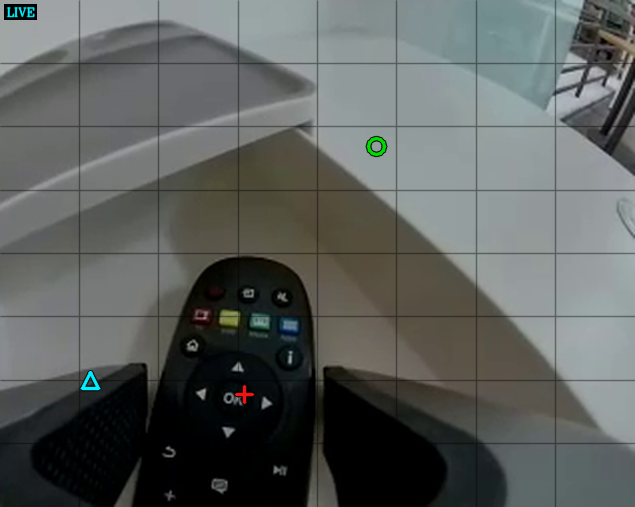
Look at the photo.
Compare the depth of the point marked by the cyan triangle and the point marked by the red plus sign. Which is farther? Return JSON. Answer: {"value": "point marked by the red plus sign"}
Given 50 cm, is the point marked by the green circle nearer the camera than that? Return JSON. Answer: {"value": true}
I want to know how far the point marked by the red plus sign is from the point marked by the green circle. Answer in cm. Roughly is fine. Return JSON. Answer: {"value_cm": 20}
